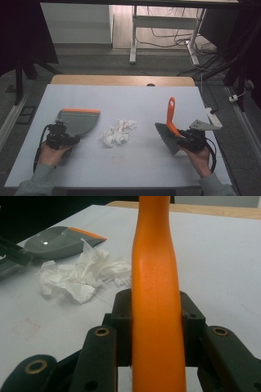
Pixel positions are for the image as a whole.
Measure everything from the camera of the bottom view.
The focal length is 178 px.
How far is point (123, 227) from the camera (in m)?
0.438
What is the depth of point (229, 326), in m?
0.195
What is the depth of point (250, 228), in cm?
32.2
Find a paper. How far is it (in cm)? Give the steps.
Pixel: (80, 276)
Edge pixels: (42, 292), (109, 257)
Apparent size = sqrt((109 - 42)**2 + (292 - 257)**2) = 76 px
Real size ~ 12.5 cm
Distance from the camera = focal length * real size / apparent size = 178 * 12.5 / 76 = 29.3 cm
